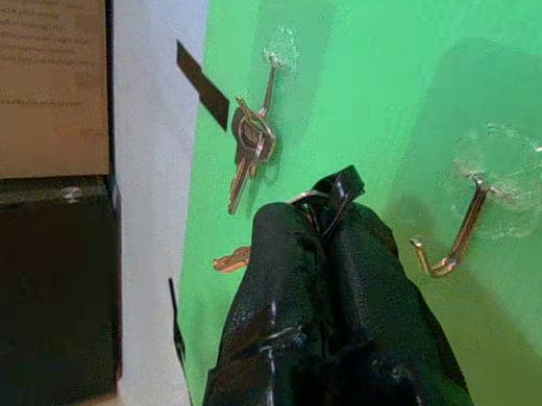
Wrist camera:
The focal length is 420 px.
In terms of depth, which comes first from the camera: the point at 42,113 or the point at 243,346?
That would be the point at 243,346.
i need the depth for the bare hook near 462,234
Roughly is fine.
Its depth is about 0.10 m.
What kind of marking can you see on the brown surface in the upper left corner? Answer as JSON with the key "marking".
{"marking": "lines of small printed text"}
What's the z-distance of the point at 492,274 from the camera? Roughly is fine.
Depth: 0.10 m.
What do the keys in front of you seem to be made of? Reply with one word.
Metal
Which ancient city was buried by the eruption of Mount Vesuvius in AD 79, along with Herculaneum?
Pompeii
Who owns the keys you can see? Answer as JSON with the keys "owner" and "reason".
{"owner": null, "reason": "can't tell who owns them from a photo"}
